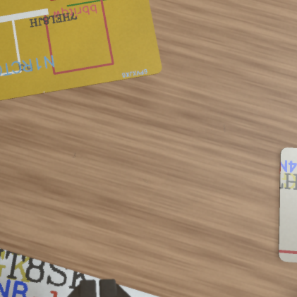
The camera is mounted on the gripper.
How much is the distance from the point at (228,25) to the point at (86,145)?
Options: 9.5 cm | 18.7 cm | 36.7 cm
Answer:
9.5 cm
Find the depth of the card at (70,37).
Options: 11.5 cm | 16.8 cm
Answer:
16.8 cm
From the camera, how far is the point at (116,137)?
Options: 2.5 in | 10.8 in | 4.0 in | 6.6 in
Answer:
6.6 in
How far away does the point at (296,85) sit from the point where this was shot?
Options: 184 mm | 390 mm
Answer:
184 mm
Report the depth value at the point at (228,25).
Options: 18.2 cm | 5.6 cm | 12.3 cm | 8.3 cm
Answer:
18.2 cm
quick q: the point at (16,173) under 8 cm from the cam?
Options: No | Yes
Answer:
No
